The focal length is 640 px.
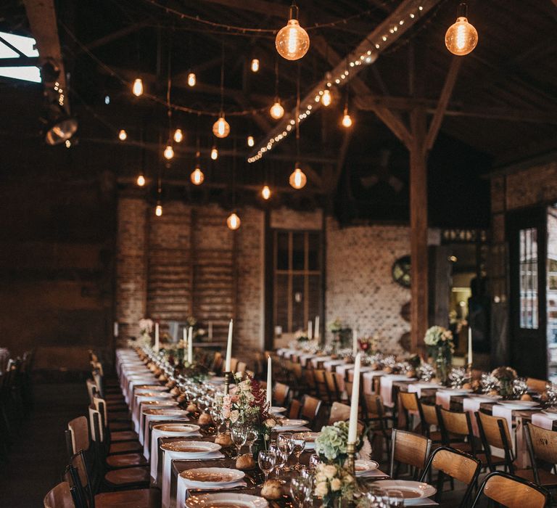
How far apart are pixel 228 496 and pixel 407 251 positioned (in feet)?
39.7

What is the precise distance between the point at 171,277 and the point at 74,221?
2405 mm

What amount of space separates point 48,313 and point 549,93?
10702 millimetres

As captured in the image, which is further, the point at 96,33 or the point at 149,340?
the point at 96,33

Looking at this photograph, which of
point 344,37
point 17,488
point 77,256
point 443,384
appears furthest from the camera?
point 77,256

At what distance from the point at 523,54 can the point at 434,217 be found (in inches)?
188

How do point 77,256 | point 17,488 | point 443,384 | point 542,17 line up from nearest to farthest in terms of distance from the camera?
point 17,488
point 443,384
point 542,17
point 77,256

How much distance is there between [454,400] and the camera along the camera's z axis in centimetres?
664

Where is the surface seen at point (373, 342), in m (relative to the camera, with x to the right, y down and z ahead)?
(1.53, 1.43, 10.26)

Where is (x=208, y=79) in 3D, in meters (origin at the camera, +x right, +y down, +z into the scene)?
(-1.64, -4.08, 14.93)

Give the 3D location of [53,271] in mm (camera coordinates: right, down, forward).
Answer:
(-4751, 375, 13461)

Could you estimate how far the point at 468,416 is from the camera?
17.2 feet

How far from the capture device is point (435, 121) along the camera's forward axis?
33.0 ft

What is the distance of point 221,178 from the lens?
14812 millimetres

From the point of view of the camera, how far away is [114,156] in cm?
1411

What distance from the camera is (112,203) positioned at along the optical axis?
1392 centimetres

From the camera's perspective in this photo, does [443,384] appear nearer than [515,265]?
Yes

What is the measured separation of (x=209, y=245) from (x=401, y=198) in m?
4.53

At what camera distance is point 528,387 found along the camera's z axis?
7504 millimetres

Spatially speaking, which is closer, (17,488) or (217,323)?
(17,488)

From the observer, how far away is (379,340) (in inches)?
570

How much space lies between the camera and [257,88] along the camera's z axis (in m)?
15.1

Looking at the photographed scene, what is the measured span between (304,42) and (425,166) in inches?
235
